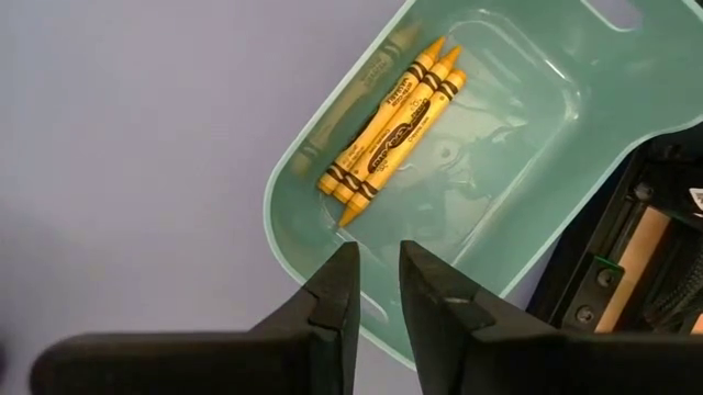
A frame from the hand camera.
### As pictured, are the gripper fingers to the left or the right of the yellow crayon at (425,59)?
Left.

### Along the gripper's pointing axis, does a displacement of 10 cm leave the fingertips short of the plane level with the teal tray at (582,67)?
No.

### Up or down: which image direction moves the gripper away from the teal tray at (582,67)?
Down.

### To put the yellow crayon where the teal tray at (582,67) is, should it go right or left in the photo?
Right.

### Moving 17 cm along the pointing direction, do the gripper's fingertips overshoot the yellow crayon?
Yes.

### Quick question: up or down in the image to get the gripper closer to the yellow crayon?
Up.

